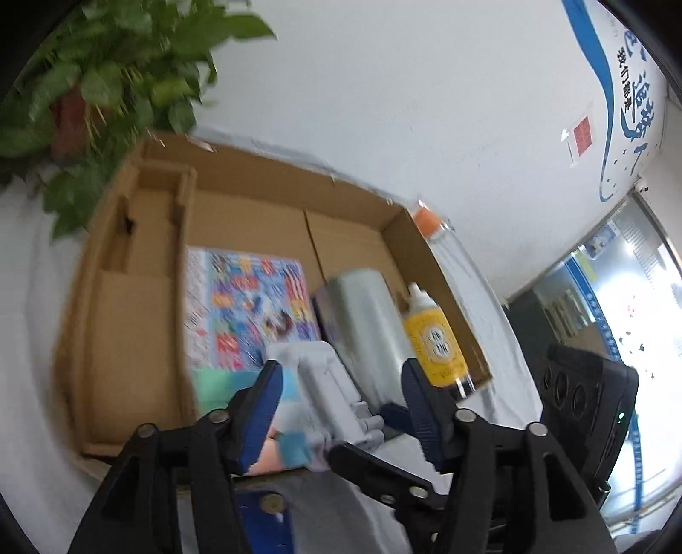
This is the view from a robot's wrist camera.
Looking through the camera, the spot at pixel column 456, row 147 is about 61.8 centimetres away.
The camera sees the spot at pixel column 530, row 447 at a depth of 5.4 centimetres.
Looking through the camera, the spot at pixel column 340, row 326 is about 25.0 centimetres away.
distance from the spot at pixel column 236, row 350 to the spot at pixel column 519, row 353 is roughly 76.7 centimetres
